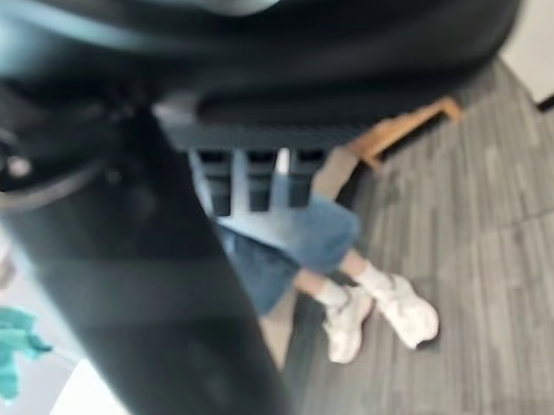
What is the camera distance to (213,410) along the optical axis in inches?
2.92

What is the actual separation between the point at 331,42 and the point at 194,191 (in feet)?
0.14

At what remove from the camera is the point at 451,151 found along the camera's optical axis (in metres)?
1.29

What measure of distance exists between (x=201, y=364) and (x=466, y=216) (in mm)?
1173

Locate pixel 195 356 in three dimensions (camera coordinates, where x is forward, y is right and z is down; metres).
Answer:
(0.069, -0.019, 0.034)

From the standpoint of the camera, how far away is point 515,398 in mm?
699

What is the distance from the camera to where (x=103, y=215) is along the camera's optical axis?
0.06m

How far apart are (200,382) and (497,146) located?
1317 millimetres

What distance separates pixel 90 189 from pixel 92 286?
20 millimetres

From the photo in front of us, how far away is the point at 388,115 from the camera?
0.08m

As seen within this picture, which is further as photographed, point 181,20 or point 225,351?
point 225,351

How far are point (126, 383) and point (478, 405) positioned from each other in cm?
94.1

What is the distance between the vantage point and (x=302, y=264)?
86.6 cm

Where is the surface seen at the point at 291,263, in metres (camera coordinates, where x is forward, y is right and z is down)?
(0.932, 0.041, 0.166)

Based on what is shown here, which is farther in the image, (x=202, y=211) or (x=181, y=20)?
(x=202, y=211)

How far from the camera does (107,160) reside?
0.06 metres

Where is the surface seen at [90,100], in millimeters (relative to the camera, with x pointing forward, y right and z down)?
(58, -36, -21)

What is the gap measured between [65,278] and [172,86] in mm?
44

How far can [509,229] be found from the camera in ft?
3.02

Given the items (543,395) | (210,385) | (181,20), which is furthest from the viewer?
(543,395)

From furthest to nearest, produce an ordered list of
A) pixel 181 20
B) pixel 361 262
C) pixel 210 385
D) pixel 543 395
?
pixel 361 262, pixel 543 395, pixel 210 385, pixel 181 20

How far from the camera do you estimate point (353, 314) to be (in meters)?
1.07

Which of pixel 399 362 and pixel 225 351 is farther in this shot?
pixel 399 362
